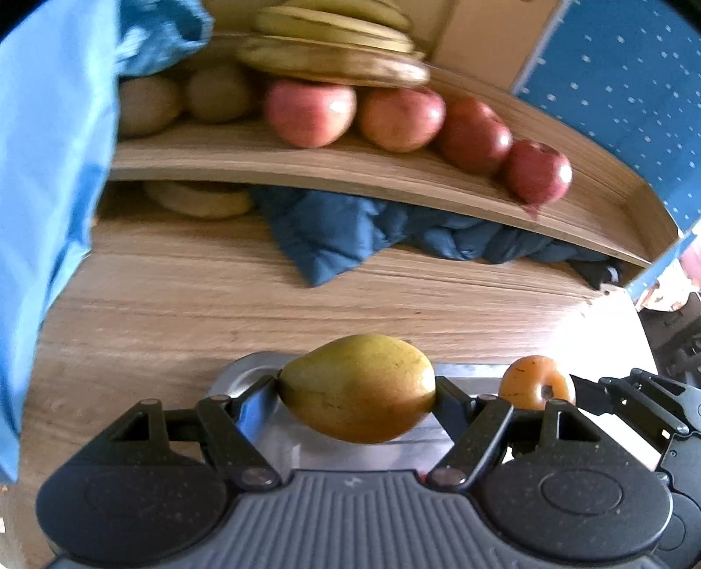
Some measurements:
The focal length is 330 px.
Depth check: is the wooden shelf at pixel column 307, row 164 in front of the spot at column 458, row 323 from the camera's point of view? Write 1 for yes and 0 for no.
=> 1
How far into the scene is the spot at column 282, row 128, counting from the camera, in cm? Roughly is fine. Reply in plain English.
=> Around 19 centimeters.
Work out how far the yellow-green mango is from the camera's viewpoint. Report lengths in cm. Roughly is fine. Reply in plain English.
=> About 11 centimeters from the camera.
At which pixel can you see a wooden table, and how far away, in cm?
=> column 175, row 307, 20 centimeters
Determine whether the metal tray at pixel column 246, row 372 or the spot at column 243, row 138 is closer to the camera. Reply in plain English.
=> The metal tray at pixel column 246, row 372 is closer to the camera.
